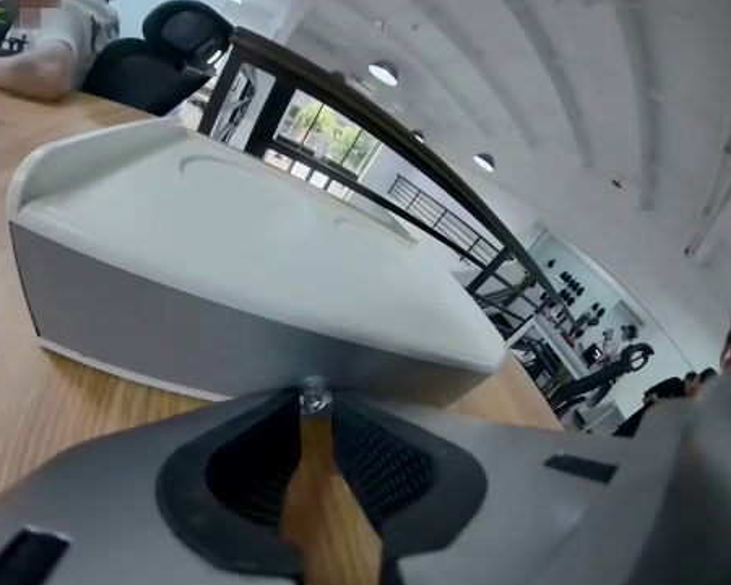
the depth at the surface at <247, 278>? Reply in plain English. 7.6 centimeters, roughly.
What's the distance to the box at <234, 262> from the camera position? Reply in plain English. 7.7 centimeters.
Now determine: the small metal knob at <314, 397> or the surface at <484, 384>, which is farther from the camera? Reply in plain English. The surface at <484, 384>, it's more distant.
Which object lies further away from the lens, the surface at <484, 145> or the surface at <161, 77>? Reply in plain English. That would be the surface at <484, 145>.
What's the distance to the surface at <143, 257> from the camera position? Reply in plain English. I'd estimate 5.2 centimeters.
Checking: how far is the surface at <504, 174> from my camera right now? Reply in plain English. Approximately 576.7 centimeters.
